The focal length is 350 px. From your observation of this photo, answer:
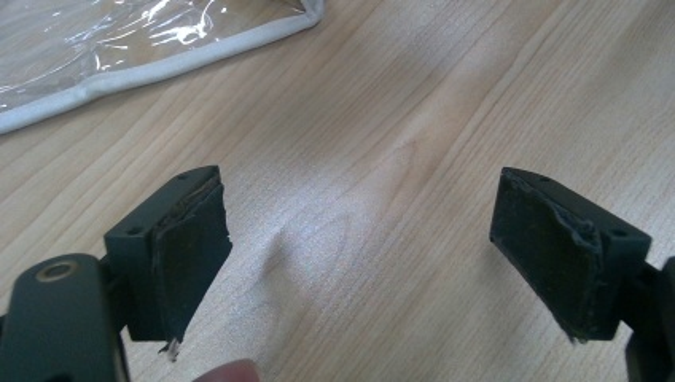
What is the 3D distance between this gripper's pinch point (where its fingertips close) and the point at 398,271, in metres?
0.031

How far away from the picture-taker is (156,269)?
68 millimetres

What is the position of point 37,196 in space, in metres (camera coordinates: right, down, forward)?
(-0.126, 0.002, 0.143)

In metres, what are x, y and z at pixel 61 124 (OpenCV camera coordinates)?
(-0.124, -0.030, 0.154)

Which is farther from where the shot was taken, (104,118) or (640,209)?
(104,118)

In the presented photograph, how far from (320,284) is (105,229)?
3.45 inches

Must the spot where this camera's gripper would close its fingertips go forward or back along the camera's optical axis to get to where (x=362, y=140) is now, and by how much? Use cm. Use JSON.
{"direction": "forward", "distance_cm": 2.9}

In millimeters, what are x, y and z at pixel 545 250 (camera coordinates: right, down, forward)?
(48, 14, 79)

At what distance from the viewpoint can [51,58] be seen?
0.545 feet

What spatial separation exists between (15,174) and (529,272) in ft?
0.652

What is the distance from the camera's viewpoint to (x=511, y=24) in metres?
0.154

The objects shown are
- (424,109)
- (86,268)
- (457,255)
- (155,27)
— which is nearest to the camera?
(86,268)

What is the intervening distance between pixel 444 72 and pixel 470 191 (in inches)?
2.15

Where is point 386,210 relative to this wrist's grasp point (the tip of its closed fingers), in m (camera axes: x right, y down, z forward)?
(0.008, 0.005, 0.019)

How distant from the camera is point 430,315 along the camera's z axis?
0.385 ft

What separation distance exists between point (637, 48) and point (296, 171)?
0.152 meters

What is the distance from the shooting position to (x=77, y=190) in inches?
5.62

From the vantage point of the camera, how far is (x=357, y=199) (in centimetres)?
13.3

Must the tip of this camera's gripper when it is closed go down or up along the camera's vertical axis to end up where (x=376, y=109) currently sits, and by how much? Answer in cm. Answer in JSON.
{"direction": "up", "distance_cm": 3.6}

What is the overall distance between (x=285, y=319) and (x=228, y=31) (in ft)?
0.436

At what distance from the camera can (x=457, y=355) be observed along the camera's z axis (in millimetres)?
113

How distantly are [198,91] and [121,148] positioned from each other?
0.134ft

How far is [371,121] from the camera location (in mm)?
143

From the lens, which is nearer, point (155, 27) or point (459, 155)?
point (459, 155)

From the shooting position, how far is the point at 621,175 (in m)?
0.128

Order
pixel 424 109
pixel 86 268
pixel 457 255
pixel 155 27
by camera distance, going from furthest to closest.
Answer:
pixel 155 27, pixel 424 109, pixel 457 255, pixel 86 268
